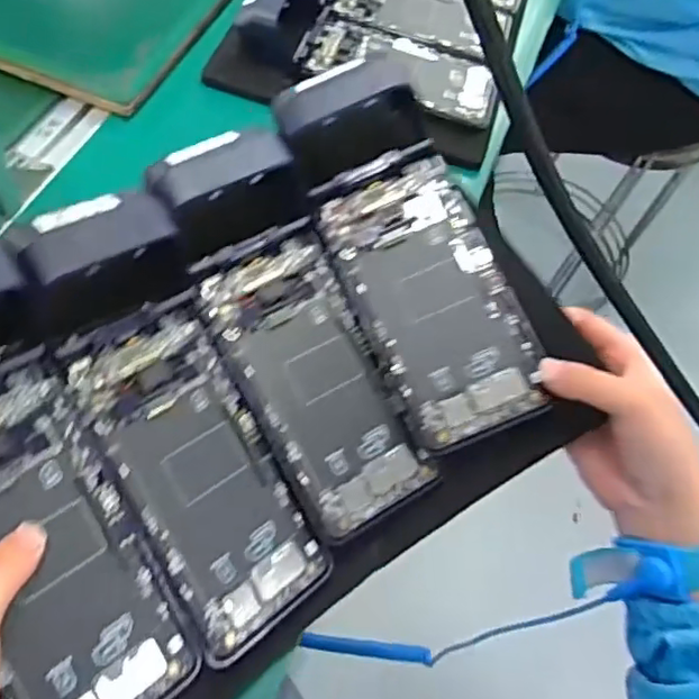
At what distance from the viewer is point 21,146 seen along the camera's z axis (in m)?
0.489

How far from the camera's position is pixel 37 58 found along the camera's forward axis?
5.335 feet

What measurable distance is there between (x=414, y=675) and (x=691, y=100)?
0.927m

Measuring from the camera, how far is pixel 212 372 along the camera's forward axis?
357mm

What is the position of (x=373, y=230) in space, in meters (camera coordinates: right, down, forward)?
(0.013, -0.070, 0.391)

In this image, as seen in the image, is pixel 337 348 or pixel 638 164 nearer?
pixel 337 348

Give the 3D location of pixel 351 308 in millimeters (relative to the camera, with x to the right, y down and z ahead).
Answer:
(0, -24, 388)

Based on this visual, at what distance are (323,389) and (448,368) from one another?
0.069 meters

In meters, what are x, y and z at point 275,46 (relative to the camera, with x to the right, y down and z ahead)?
(-0.065, -0.265, 0.567)

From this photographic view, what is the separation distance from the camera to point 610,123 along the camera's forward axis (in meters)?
1.107

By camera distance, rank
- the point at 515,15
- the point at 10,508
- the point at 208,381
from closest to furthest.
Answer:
the point at 10,508 → the point at 208,381 → the point at 515,15

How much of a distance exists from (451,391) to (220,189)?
0.163 meters

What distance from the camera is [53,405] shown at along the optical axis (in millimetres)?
303

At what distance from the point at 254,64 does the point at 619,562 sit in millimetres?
460

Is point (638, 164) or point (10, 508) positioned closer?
point (10, 508)

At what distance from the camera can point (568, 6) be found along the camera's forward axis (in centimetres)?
84.3

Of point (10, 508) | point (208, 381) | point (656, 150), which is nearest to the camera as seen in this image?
point (10, 508)

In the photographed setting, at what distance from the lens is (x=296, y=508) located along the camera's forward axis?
358mm

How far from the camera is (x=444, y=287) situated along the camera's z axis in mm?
378

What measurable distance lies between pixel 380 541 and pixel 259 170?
21.1 cm

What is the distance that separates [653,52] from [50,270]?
33.05 inches

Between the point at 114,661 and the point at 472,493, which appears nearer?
the point at 114,661

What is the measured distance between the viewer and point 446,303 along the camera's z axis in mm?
377
